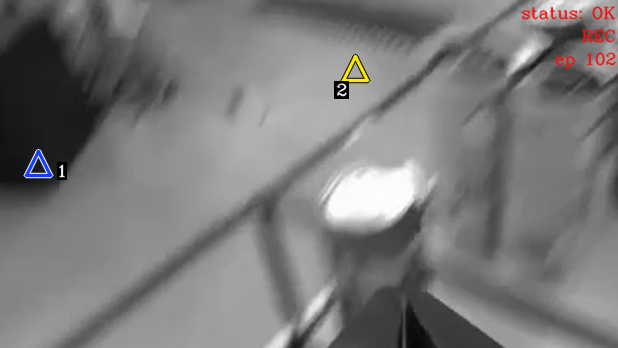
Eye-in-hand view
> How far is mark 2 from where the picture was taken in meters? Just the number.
2.80
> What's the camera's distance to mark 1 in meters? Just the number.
2.19
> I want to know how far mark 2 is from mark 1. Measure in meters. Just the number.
1.53
